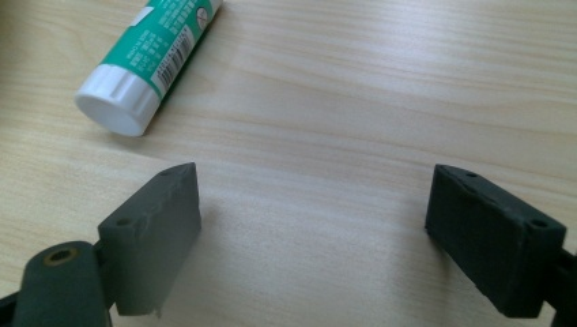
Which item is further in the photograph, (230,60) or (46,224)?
(230,60)

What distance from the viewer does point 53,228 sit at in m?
0.10

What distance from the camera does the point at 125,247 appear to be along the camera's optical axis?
0.197 feet

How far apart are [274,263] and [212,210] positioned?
1.17 inches

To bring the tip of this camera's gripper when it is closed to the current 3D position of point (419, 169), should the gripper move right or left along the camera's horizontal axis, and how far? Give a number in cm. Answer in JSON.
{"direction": "right", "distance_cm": 4.4}

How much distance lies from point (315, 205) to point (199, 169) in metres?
0.05

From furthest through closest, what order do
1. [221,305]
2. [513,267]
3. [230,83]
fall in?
[230,83]
[221,305]
[513,267]

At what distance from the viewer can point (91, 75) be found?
111 millimetres

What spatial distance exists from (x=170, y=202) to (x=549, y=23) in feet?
0.70

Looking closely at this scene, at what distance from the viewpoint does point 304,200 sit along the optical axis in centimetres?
11.2

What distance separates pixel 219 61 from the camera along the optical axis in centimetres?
14.5

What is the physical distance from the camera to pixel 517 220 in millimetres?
60

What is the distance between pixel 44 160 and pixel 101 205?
34mm

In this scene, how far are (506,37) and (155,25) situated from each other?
17.6cm

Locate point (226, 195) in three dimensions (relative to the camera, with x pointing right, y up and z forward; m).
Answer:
(-0.023, -0.012, 0.112)

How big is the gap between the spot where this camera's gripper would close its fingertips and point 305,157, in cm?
1.2

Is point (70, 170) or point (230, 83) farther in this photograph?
point (230, 83)

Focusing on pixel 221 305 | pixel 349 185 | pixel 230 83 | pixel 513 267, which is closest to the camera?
pixel 513 267

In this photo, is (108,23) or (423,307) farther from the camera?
(108,23)

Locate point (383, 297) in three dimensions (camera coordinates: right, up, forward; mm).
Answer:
(31, -44, 96)

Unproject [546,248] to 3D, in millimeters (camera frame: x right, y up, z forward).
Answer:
(51, -17, 58)

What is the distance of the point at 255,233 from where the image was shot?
105mm

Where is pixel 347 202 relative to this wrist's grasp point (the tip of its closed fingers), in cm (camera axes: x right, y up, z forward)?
(1.4, -0.8, -0.1)

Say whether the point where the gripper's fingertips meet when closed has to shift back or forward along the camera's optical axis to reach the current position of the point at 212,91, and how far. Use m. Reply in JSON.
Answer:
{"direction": "forward", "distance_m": 0.024}

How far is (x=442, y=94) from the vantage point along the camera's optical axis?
0.451ft

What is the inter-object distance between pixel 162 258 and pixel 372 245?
2.70 inches

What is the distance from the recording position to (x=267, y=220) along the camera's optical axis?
0.11 meters
